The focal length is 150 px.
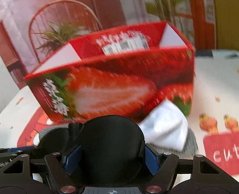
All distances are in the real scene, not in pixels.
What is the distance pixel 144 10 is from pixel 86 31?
0.922 ft

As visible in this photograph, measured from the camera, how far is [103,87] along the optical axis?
0.24 m

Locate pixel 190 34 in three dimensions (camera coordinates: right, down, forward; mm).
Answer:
(316, -286, 553)

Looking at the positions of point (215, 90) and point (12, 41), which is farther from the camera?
point (12, 41)

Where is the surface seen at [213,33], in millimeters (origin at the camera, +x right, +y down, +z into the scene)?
(426, -301, 516)

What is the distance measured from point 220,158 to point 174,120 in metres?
0.10

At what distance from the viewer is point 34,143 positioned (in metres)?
0.28

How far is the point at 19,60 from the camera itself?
2.509ft

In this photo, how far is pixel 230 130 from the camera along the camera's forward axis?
201 mm

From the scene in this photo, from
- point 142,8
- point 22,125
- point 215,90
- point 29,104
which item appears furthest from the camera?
point 142,8

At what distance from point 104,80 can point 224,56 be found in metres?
0.46

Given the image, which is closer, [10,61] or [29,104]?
[29,104]

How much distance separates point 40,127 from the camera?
0.33 metres

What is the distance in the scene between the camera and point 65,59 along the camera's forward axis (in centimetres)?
40.1

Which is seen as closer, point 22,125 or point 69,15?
point 22,125

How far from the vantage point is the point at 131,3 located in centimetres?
52.6

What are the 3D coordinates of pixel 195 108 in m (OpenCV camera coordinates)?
(0.153, 0.020, 0.265)

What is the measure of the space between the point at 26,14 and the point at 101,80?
720 millimetres

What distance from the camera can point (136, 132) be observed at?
13.8 centimetres

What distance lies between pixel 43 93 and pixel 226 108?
0.38 meters

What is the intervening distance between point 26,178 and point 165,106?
0.20 m

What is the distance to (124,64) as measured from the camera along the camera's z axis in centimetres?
21.0

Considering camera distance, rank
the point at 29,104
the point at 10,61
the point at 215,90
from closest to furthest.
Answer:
the point at 215,90, the point at 29,104, the point at 10,61
